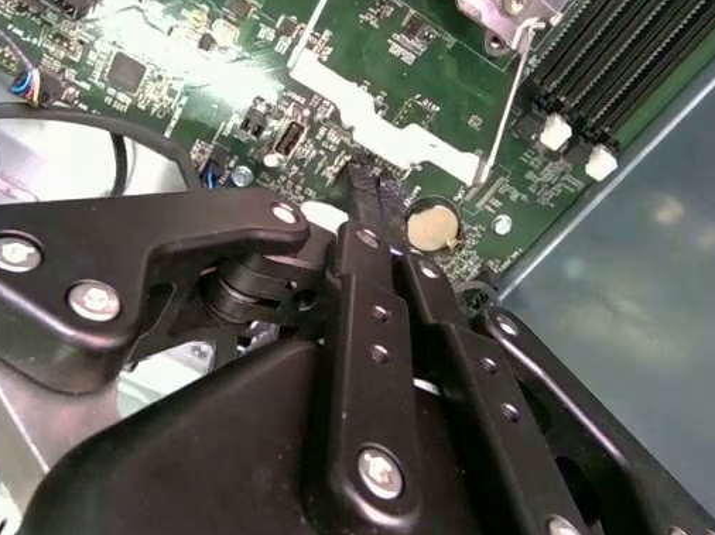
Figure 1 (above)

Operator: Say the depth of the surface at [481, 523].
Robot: Roughly 7.5 cm.
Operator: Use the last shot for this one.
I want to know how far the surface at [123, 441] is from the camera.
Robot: Roughly 5.9 cm.
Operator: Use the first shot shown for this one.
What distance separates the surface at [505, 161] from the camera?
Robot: Roughly 20.6 cm.
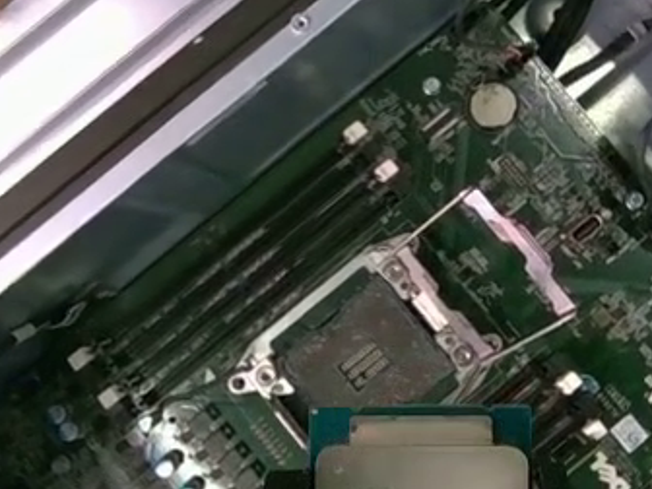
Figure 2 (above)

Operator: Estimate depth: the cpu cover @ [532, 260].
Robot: Roughly 31.5 cm.
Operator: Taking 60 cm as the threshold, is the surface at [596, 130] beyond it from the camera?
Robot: No.
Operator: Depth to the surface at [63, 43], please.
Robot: Roughly 36.6 cm.
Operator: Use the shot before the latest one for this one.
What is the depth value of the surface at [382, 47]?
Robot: Roughly 18.2 cm.
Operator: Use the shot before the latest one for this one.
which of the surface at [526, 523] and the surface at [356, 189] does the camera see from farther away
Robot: The surface at [356, 189].
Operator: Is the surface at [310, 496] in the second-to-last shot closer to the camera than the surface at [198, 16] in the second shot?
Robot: Yes.
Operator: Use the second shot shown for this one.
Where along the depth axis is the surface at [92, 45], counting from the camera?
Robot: Roughly 36.5 cm.
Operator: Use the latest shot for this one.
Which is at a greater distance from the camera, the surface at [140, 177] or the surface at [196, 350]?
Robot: The surface at [196, 350].
